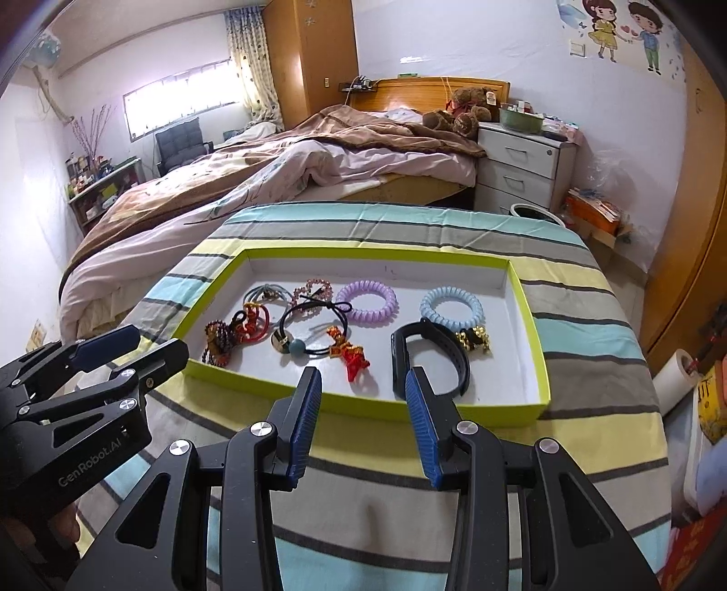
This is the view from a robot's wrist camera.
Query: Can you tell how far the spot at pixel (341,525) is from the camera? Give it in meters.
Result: ~0.121 meters
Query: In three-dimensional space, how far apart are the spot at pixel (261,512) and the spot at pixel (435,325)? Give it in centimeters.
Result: ~17.7 centimeters
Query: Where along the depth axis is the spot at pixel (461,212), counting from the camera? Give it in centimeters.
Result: ~37.9 centimeters
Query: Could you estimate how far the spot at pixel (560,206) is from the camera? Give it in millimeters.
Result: ~1027 millimeters
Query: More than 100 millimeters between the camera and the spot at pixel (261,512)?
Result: no
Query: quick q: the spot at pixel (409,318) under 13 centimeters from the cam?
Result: no
